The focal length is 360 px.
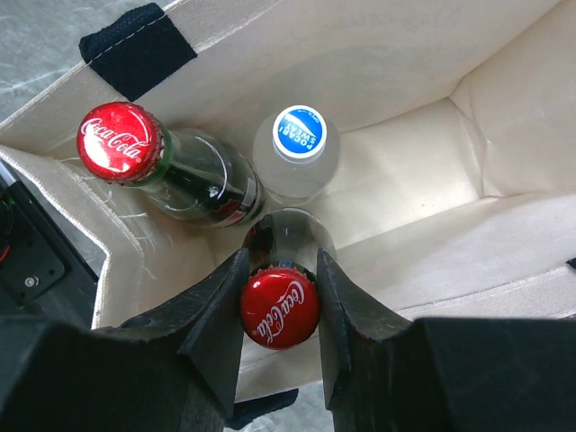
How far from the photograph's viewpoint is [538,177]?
29.6cm

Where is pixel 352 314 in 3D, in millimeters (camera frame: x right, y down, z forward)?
(13, 23, 80)

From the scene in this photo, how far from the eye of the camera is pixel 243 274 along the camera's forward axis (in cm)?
12.5

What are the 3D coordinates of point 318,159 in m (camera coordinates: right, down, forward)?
(0.014, -0.033, 0.217)

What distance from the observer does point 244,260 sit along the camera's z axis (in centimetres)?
13.2

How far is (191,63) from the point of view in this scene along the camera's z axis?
6.55 inches

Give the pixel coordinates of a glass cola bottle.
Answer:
(280, 310)

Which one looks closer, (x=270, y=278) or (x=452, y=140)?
(x=270, y=278)

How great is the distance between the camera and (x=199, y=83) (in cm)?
18.5

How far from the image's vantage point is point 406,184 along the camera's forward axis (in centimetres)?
40.0

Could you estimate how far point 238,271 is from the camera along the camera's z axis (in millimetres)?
119

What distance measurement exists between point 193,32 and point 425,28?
0.502 ft

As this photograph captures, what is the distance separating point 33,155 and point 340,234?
0.983 feet

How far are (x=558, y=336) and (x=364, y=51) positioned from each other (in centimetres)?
25.3

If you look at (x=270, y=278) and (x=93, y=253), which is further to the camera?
(x=93, y=253)

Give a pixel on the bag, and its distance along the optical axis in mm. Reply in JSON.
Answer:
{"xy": [405, 54], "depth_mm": 254}

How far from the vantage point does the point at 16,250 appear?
38.4 cm

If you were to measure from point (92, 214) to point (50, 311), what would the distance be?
321 millimetres

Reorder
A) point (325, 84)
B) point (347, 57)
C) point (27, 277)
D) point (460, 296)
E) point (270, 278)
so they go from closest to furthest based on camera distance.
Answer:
point (270, 278) → point (460, 296) → point (347, 57) → point (325, 84) → point (27, 277)

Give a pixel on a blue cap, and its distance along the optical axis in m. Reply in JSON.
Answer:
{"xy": [300, 135], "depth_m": 0.192}
